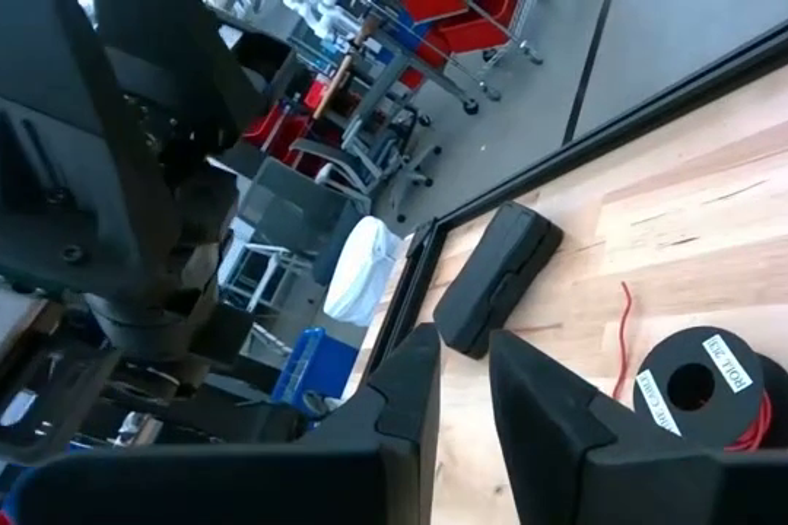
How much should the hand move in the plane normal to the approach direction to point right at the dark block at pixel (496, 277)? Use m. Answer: Right 0.060 meters, down 0.117 meters
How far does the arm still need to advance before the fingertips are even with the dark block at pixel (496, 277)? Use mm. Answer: 328 millimeters
